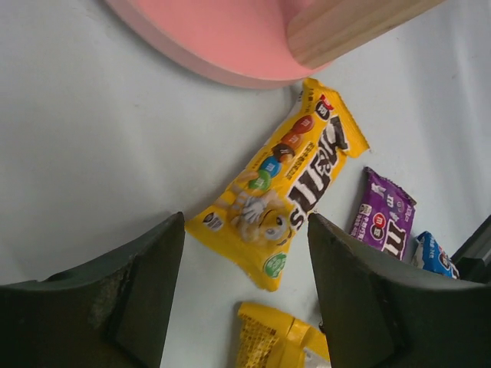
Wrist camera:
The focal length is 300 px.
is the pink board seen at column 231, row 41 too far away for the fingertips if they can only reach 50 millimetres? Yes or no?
yes
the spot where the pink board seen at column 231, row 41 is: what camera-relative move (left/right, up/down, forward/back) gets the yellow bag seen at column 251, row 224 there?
10 millimetres left; 88 millimetres up; 9 millimetres back
